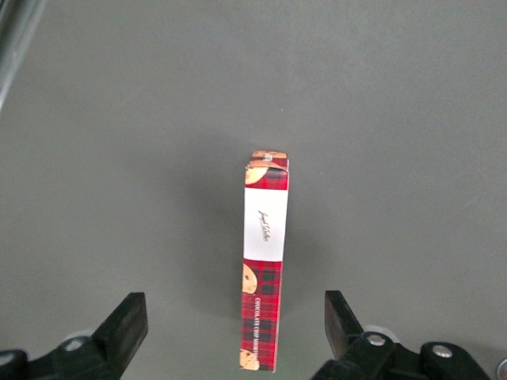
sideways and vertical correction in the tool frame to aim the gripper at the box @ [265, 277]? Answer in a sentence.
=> It's 2.3 centimetres to the right and 5.7 centimetres down in the gripper's frame.
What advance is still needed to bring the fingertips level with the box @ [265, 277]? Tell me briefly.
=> 14.3 centimetres from the fingertips.
